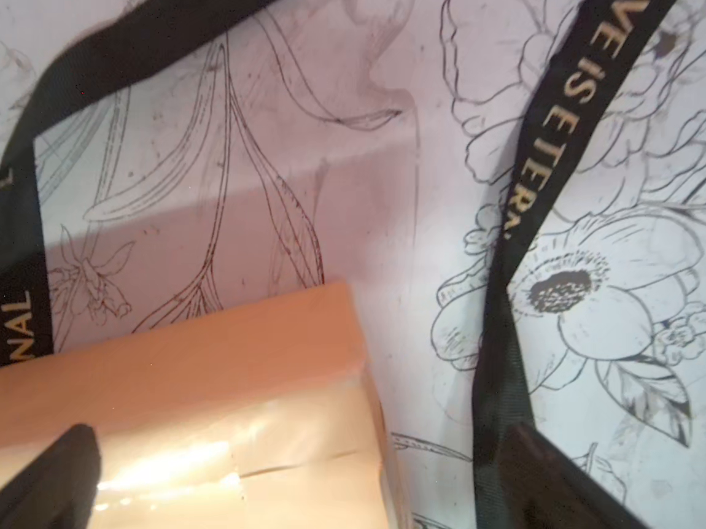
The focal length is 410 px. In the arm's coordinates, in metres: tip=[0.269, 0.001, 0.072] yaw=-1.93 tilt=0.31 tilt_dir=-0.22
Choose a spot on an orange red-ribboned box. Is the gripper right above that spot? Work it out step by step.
Orange red-ribboned box: pixel (231, 408)
Going straight down, the gripper lands at: (300, 430)
Offset right in the picture ≈ -0.018 m
Offset up in the picture ≈ 0.005 m
Picture right, in the arm's axes = (cos(yaw), sin(yaw)) = (cos(-1.93), sin(-1.93)) = (-0.352, -0.936)
Picture up, in the arm's axes = (-sin(yaw), cos(yaw)) = (0.936, -0.352)
Move = offset right × picture right + offset up × picture up = -0.018 × (-0.352, -0.936) + 0.005 × (0.936, -0.352) = (0.011, 0.015) m
New position = tip + move = (0.269, 0.001) + (0.011, 0.015) = (0.280, 0.016) m
Distance to move = √(0.011² + 0.015²) = 0.019 m
Lined up (within 0.02 m)? 0.019 < 0.02, so yes
